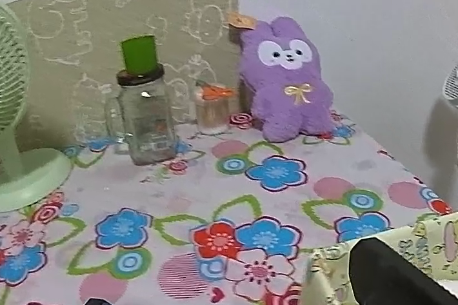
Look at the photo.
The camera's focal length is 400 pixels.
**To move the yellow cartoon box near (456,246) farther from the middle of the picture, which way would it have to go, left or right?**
right

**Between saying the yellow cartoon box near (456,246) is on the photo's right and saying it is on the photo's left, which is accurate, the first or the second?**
the first

